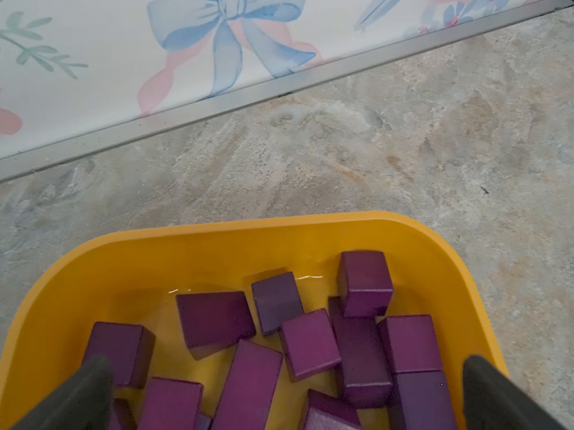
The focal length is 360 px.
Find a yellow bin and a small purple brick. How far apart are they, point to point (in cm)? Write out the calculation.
Yellow bin: pixel (118, 278), depth ≈ 22.1 cm
Small purple brick: pixel (308, 339), depth ≈ 21.4 cm
Offset in the image plane ≈ 12.0 cm
Depth offset = 22.1 − 21.4 = 0.7 cm
Total distance = √(offset in the image plane² + depth offset²) = √(12.0² + 0.7²) = 12.0 cm
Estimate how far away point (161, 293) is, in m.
0.24
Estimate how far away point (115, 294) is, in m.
0.23
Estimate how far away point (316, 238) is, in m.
0.23
